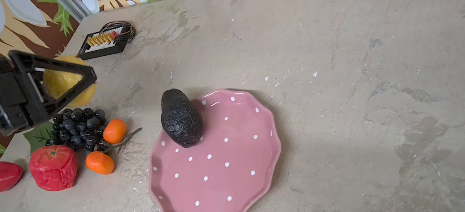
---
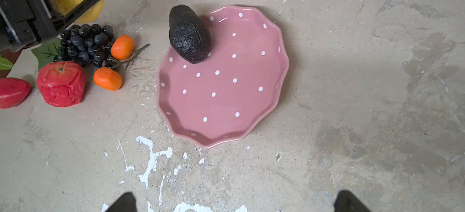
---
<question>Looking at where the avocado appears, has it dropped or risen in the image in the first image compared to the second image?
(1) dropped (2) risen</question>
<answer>(1) dropped</answer>
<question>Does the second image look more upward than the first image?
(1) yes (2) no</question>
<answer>(2) no</answer>
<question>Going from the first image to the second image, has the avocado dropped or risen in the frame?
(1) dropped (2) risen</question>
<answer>(2) risen</answer>
